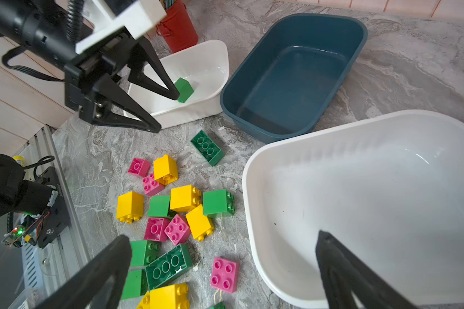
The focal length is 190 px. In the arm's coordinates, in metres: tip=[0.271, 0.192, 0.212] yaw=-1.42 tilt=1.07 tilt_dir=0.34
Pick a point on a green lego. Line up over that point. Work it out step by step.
Green lego: at (204, 144)
Spot straight below the gripper: (261, 255)
Offset right in the picture: about -0.092 m
Offset up in the picture: about 0.172 m
Picture right, in the arm's axes = (cos(yaw), sin(yaw)) = (cos(-1.42), sin(-1.42)) = (0.150, -0.989)
Picture up, in the arm's axes = (-sin(yaw), cos(yaw)) = (0.989, 0.150)
Move = offset right * picture right + offset up * picture up = -0.092 * (0.150, -0.989) + 0.172 * (0.989, 0.150) = (0.156, 0.117) m
New position = tip + move = (0.271, 0.192) + (0.156, 0.117) = (0.427, 0.309) m
Distance to move = sqrt(0.156^2 + 0.117^2) = 0.195 m
Already lined up (within 0.02 m)? 0.195 >= 0.02, so no
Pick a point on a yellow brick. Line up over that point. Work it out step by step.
Yellow brick: at (185, 199)
Spot straight below the gripper: (261, 255)
Offset right in the picture: about -0.116 m
Offset up in the picture: about 0.075 m
Picture right, in the arm's axes = (cos(yaw), sin(yaw)) = (cos(-1.42), sin(-1.42)) = (0.150, -0.989)
Picture up, in the arm's axes = (-sin(yaw), cos(yaw)) = (0.989, 0.150)
Move = offset right * picture right + offset up * picture up = -0.116 * (0.150, -0.989) + 0.075 * (0.989, 0.150) = (0.057, 0.126) m
New position = tip + move = (0.271, 0.192) + (0.057, 0.126) = (0.328, 0.318) m
Distance to move = sqrt(0.057^2 + 0.126^2) = 0.138 m
Already lined up (within 0.02 m)? 0.138 >= 0.02, so no
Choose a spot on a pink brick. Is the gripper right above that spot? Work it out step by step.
Pink brick: at (225, 273)
Spot straight below the gripper: (261, 255)
Offset right in the picture: about -0.056 m
Offset up in the picture: about -0.017 m
Picture right, in the arm's axes = (cos(yaw), sin(yaw)) = (cos(-1.42), sin(-1.42)) = (0.150, -0.989)
Picture up, in the arm's axes = (-sin(yaw), cos(yaw)) = (0.989, 0.150)
Move = offset right * picture right + offset up * picture up = -0.056 * (0.150, -0.989) + (-0.017) * (0.989, 0.150) = (-0.025, 0.053) m
New position = tip + move = (0.271, 0.192) + (-0.025, 0.053) = (0.246, 0.245) m
Distance to move = sqrt((-0.025)^2 + 0.053^2) = 0.059 m
Lined up (within 0.02 m)? 0.059 >= 0.02, so no
